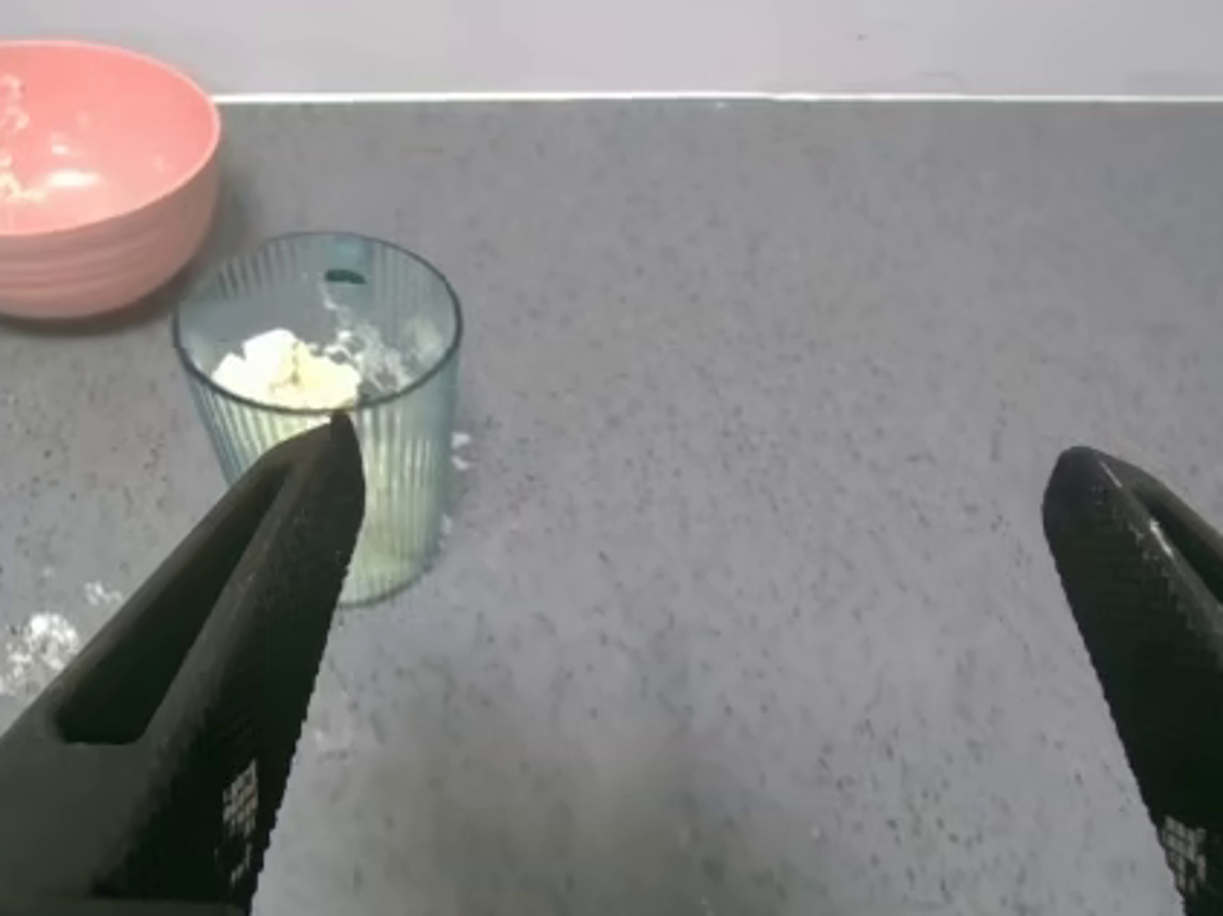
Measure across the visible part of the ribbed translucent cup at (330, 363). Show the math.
Real span ≈ 12.8 cm
Opposite edges: (276, 237), (420, 573)
Apparent span = √((420 − 276)² + (573 − 237)²) = 366 px
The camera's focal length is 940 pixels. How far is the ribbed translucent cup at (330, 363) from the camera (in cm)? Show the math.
Distance from the camera = focal length × real span ÷ apparent span = 940 × 12.8 ÷ 366 = 32.9 cm
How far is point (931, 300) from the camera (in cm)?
51.8
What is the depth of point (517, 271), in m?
0.484
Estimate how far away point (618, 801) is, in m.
0.315
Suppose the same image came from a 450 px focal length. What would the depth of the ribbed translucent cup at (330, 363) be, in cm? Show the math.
Distance from the camera = focal length × real span ÷ apparent span = 450 × 12.8 ÷ 366 = 15.7 cm
